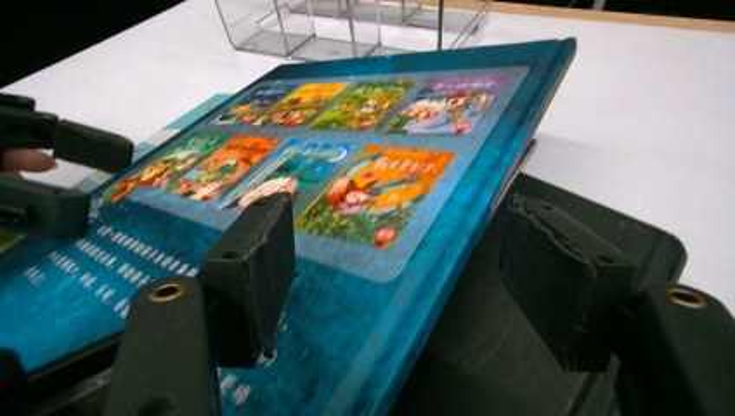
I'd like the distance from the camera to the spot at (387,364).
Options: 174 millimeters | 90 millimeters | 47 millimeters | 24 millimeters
90 millimeters
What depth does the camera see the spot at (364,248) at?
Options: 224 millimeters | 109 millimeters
109 millimeters
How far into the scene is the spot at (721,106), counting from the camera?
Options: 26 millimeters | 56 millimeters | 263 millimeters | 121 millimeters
263 millimeters
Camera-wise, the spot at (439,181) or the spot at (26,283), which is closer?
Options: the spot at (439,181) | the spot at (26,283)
the spot at (439,181)
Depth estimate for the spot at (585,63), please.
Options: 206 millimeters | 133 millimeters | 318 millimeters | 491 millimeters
318 millimeters
